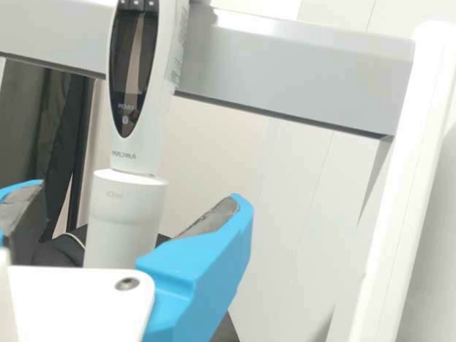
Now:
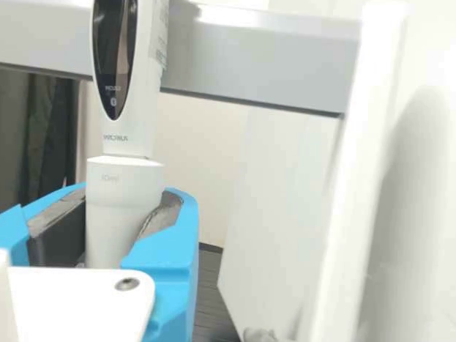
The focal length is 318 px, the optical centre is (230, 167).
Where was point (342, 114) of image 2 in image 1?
[389, 136]
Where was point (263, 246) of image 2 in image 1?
[278, 261]
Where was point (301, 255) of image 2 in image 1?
[320, 275]
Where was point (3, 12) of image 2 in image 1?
[41, 9]
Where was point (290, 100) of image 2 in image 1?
[333, 119]
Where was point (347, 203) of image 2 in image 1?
[390, 231]
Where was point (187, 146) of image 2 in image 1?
[196, 150]
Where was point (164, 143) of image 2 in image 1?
[173, 146]
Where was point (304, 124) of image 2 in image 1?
[331, 140]
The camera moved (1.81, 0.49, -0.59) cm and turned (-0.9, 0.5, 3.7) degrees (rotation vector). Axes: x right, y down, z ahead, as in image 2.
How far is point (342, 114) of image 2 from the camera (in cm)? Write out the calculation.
In image 1: (389, 136)
Lens distortion: small
With the camera's turn undone = (389, 136) rotated by (0.9, -0.5, -3.7) degrees = (383, 121)
Disparity in x = 383 - 342 = 41 px
Pixels from centre = 383 - 230 = 153 px
Depth = (focal length · move right - pixels from centre · move ahead) / disparity = (318 · 1.81 - 153 · (-0.59)) / 41 = (575.58 - (-90.27)) / 41 = 665.85 / 41 = 16.2 cm
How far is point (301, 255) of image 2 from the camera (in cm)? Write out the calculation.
In image 1: (320, 275)
Lens distortion: small
With the camera's turn undone = (320, 275) rotated by (0.9, -0.5, -3.7) degrees = (323, 263)
Disparity in x = 323 - 301 = 22 px
Pixels from centre = 323 - 230 = 93 px
Depth = (focal length · move right - pixels from centre · move ahead) / disparity = (318 · 1.81 - 93 · (-0.59)) / 22 = (575.58 - (-54.87)) / 22 = 630.45 / 22 = 28.7 cm
